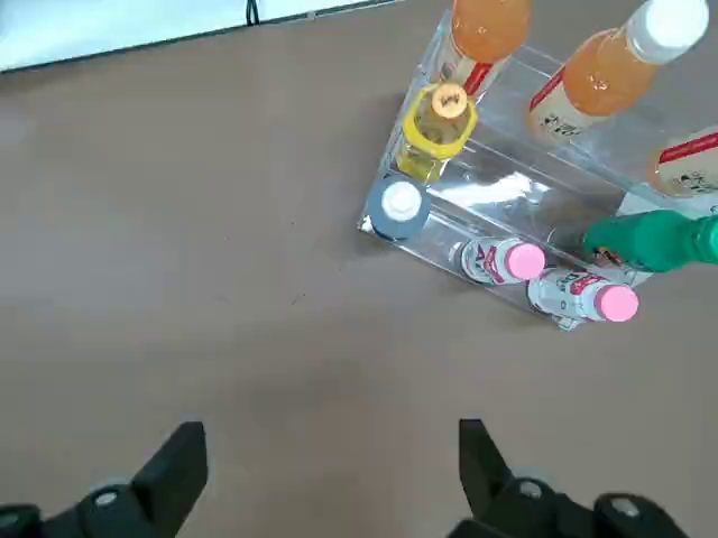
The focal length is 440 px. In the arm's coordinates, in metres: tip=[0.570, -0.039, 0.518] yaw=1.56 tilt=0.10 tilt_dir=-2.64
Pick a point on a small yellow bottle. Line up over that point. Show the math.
Small yellow bottle: at (440, 122)
Spot straight below the gripper: (373, 297)
Offset right in the picture: about 0.065 m
Offset up in the picture: about 0.172 m
Picture right, in the arm's axes = (cos(yaw), sin(yaw)) = (cos(1.56), sin(1.56)) = (0.011, 1.000)
Picture up, in the arm's axes = (-sin(yaw), cos(yaw)) = (-1.000, 0.011)
Move = offset right * picture right + offset up * picture up = 0.065 * (0.011, 1.000) + 0.172 * (-1.000, 0.011) = (-0.171, 0.067) m
New position = tip + move = (0.570, -0.039) + (-0.171, 0.067) = (0.399, 0.028) m
Length of the move = sqrt((-0.171)^2 + 0.067^2) = 0.184 m
Lined up before moving (within 0.02 m)? 0.184 >= 0.02, so no
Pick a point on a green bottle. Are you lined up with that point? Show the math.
Green bottle: at (656, 241)
Spot straight below the gripper: (373, 297)
Offset right in the picture: about 0.284 m
Offset up in the picture: about 0.073 m
Picture right, in the arm's axes = (cos(yaw), sin(yaw)) = (cos(1.56), sin(1.56)) = (0.011, 1.000)
Picture up, in the arm's axes = (-sin(yaw), cos(yaw)) = (-1.000, 0.011)
Move = offset right * picture right + offset up * picture up = 0.284 * (0.011, 1.000) + 0.073 * (-1.000, 0.011) = (-0.070, 0.285) m
New position = tip + move = (0.570, -0.039) + (-0.070, 0.285) = (0.500, 0.246) m
Length of the move = sqrt((-0.070)^2 + 0.285^2) = 0.293 m
Lined up (within 0.02 m)? 0.293 >= 0.02, so no
